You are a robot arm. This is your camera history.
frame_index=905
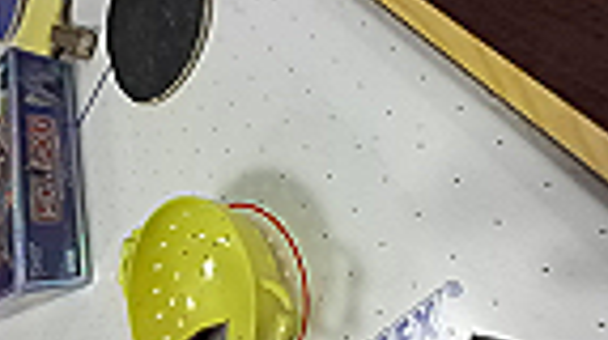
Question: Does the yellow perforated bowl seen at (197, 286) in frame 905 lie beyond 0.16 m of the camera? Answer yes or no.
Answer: yes

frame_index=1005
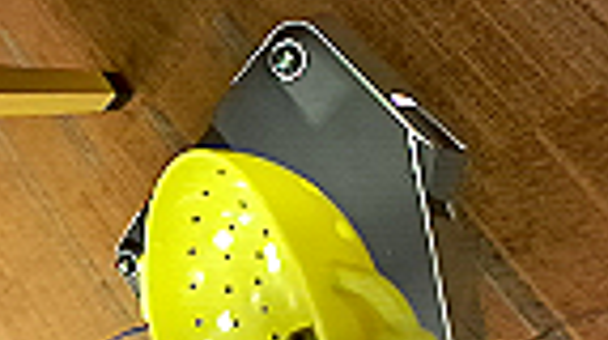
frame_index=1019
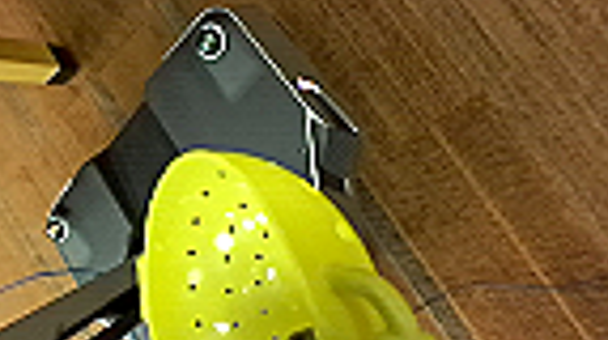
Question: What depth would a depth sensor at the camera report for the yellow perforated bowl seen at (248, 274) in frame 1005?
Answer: approximately 0.172 m

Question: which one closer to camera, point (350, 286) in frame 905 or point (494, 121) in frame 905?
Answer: point (494, 121) in frame 905

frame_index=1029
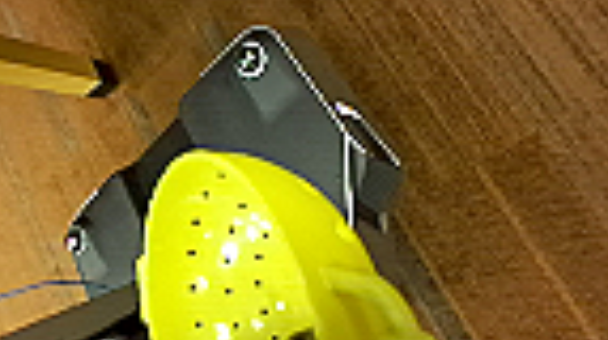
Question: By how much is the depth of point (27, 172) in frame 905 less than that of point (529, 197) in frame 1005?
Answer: 0.330 m

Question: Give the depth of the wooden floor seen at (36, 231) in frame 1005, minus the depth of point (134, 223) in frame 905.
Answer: 1.058 m

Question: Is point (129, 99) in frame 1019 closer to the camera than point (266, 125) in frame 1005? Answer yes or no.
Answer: no

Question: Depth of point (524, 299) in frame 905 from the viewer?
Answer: approximately 0.165 m

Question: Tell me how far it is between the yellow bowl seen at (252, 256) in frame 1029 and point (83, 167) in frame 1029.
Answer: approximately 1.232 m

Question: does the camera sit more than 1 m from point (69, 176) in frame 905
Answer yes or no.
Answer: no

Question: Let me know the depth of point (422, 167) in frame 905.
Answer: approximately 0.198 m

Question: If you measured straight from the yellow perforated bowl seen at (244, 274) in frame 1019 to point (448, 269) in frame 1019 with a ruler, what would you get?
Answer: approximately 0.760 m

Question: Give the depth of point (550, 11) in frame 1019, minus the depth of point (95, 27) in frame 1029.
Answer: -0.422 m

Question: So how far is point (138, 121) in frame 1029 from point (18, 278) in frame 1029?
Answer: approximately 0.859 m

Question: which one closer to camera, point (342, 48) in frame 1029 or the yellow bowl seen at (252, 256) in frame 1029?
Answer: the yellow bowl seen at (252, 256) in frame 1029

